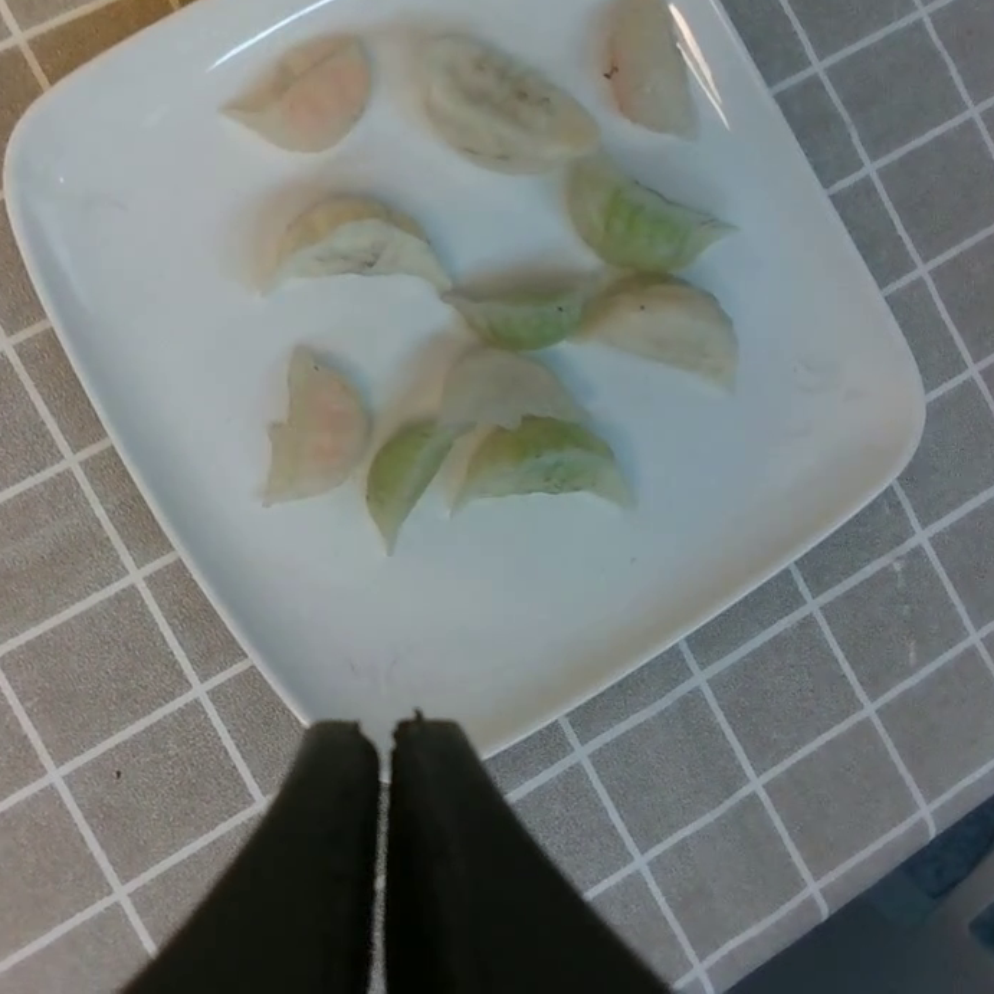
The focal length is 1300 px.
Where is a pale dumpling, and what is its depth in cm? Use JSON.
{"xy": [299, 107], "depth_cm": 38.9}
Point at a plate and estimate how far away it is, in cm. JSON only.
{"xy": [530, 593], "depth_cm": 39.4}
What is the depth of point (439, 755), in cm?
10.6
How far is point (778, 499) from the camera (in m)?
0.41
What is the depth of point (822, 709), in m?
0.42
